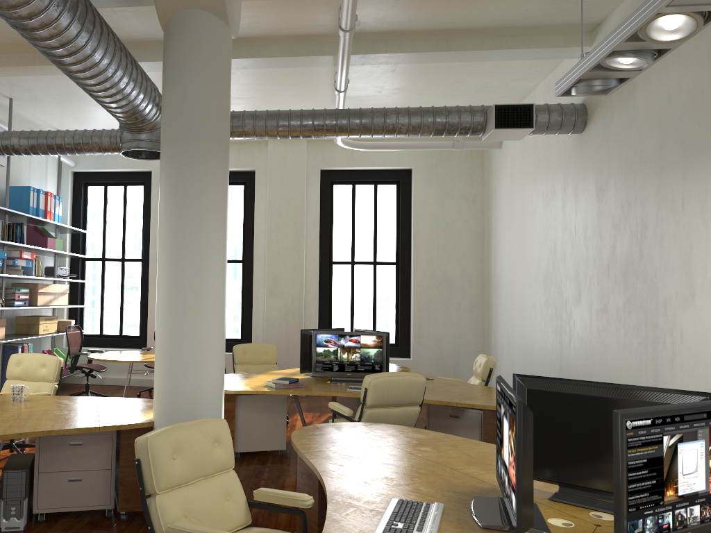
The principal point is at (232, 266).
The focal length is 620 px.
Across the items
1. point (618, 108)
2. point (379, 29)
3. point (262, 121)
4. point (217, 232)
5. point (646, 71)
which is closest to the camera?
point (217, 232)

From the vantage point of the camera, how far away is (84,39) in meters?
4.32

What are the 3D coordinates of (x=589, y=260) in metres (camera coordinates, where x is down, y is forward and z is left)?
(-0.06, 6.30, -3.65)

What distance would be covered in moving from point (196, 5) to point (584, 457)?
3.68m

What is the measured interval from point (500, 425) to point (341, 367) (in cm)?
396

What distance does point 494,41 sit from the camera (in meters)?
6.44

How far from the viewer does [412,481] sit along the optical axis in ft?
10.2

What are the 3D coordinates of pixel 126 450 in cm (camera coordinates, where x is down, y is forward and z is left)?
(133, 448, 77)

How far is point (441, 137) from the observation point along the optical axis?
10.5 metres

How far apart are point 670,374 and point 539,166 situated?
12.1 feet

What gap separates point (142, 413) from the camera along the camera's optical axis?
4.71m

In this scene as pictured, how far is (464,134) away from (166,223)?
3.91m

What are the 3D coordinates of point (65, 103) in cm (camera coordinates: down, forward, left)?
(-240, 907, 246)

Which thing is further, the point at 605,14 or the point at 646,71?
the point at 605,14

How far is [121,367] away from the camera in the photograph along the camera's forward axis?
11202mm

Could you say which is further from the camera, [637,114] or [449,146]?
[449,146]

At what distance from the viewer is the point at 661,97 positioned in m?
4.99

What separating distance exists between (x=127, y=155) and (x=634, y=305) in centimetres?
505

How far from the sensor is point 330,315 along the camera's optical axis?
36.2 ft

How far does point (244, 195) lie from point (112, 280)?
6955 mm

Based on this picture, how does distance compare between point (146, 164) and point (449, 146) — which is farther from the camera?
point (146, 164)

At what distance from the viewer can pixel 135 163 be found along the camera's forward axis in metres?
11.4

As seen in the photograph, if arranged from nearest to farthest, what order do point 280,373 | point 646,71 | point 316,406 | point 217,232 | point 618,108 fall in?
point 217,232 < point 646,71 < point 618,108 < point 280,373 < point 316,406
